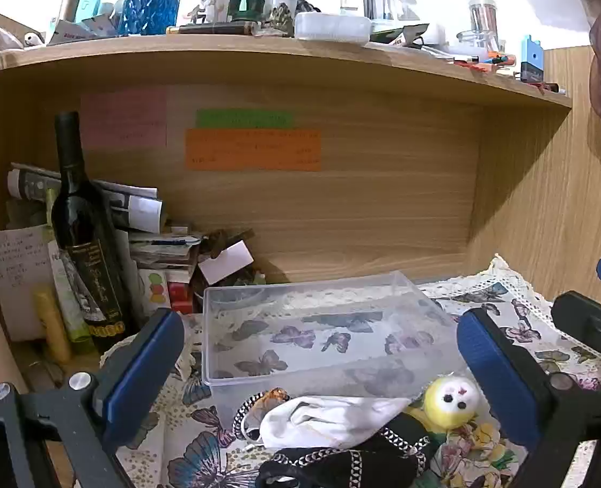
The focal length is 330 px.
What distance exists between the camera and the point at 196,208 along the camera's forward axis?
489mm

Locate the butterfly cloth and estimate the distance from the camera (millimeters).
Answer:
[209,472], 223 millimeters

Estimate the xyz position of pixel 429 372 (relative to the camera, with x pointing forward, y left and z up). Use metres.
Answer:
(0.305, -0.130, -0.136)

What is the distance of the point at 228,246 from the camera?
45.3 cm

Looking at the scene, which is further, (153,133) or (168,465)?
(153,133)

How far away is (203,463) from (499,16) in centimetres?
81.1

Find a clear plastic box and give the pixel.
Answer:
(321, 327)

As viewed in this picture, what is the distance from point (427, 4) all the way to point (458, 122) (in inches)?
9.43

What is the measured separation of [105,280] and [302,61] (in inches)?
11.77

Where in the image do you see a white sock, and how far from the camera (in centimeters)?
(321, 421), 23.6 centimeters

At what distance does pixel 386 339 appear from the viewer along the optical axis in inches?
16.47

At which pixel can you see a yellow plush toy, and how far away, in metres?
[453,402], 0.231 metres

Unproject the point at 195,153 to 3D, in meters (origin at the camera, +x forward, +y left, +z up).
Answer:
(0.462, 0.158, 0.132)

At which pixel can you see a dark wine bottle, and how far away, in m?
(82, 241), 0.285 m

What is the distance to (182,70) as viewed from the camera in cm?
31.6

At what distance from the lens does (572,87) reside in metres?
0.316

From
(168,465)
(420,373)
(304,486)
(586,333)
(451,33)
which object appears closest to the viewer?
(586,333)

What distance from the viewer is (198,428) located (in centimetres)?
26.7

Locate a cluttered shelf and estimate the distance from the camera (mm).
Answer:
(268, 53), 247 mm

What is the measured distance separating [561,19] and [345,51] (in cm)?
45.5

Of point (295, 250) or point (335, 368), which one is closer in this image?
point (335, 368)

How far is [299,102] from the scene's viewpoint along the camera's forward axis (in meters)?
0.467

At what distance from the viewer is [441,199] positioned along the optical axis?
0.576 meters
